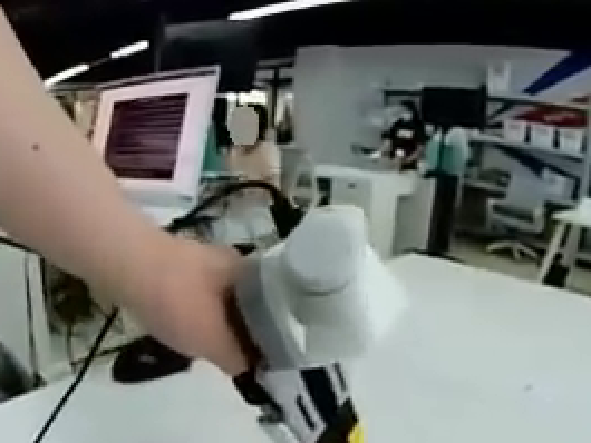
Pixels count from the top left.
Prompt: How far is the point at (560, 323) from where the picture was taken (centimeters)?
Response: 82.8

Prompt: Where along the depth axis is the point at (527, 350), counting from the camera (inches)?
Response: 27.5

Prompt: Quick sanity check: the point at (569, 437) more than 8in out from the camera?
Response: Yep.

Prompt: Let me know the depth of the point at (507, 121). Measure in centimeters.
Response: 505.3

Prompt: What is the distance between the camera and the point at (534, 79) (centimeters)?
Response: 492.9

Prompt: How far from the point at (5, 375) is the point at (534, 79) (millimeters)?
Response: 5720

